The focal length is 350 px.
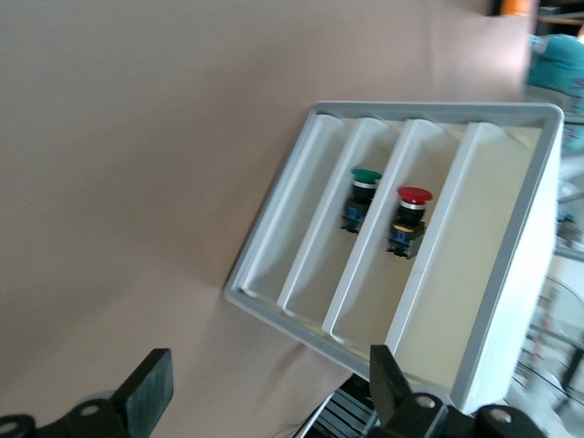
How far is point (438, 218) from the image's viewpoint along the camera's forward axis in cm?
32.9

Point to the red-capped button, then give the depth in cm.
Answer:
[408, 219], 40.0 cm

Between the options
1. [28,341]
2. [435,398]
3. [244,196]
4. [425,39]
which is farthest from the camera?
[425,39]

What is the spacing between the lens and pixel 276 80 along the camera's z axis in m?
0.428

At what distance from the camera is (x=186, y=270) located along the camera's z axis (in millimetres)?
402

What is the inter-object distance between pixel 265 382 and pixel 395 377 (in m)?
0.505

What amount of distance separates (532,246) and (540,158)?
0.092 m

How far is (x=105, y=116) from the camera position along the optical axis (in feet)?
0.981

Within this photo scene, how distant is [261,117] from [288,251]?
0.182 metres

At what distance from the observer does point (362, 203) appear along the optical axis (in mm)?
436

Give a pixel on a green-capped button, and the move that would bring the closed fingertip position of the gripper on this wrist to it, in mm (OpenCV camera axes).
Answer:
(362,196), offset (94, -95, 272)

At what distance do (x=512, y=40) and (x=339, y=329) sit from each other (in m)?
1.173

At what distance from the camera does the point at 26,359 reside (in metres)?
0.302

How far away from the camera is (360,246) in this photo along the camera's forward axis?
14.38 inches

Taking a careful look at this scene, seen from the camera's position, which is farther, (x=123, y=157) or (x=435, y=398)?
(x=123, y=157)

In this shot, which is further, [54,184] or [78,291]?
[78,291]

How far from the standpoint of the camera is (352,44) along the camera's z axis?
0.516m

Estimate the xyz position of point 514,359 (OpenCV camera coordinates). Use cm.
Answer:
(26.5, 16.4, 42.3)

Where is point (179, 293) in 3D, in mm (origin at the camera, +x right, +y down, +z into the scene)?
(-132, 80, 402)
